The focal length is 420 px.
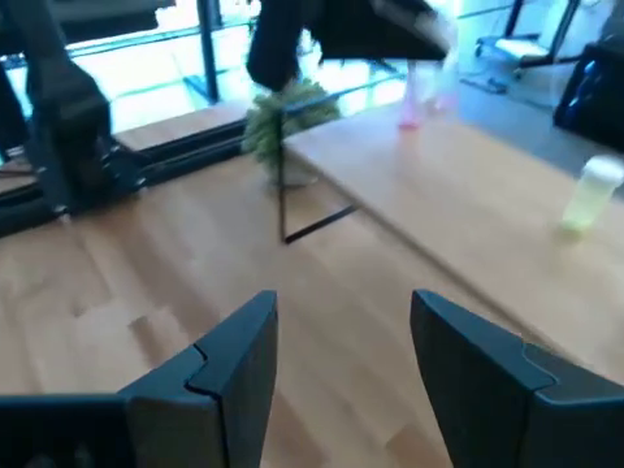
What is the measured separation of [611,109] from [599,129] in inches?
4.78

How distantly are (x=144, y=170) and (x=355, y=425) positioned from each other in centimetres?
45.4

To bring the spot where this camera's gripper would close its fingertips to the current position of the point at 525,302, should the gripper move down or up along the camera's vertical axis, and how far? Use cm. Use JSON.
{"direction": "down", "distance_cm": 2.8}

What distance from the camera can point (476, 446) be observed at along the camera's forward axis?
0.074 m

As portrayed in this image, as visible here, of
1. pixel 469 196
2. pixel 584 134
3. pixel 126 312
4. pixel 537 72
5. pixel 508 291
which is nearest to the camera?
pixel 508 291

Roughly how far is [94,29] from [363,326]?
0.778 metres

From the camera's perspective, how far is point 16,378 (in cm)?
38.7

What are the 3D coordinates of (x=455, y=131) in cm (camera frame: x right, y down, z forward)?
(15.8, -11.2, 46.1)

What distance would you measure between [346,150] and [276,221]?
0.573 feet

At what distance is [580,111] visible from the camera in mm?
2436

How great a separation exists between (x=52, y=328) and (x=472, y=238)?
0.417 meters

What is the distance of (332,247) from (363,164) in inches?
5.93

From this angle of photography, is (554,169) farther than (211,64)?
No

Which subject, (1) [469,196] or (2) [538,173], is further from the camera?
(2) [538,173]

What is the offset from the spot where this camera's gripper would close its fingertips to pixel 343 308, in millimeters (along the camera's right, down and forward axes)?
(24, 63, 352)

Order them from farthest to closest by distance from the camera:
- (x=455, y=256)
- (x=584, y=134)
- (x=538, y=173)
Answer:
(x=584, y=134), (x=538, y=173), (x=455, y=256)

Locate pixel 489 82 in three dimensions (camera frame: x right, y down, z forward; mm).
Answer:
(1259, -1074, 2973)

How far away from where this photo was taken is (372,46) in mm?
247

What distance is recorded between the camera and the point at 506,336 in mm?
78

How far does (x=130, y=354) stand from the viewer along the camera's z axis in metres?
0.411

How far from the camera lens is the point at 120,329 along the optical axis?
43.1 cm

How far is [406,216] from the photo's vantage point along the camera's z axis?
354 millimetres

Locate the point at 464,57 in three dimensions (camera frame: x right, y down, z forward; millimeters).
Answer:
(1195, -1376, 3277)

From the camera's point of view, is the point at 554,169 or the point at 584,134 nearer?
the point at 554,169

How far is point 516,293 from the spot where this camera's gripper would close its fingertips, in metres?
0.230

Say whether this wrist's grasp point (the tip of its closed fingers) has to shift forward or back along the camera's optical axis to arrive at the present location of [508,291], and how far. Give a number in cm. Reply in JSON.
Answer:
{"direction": "forward", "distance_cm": 18.7}

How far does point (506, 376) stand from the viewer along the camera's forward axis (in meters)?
0.064
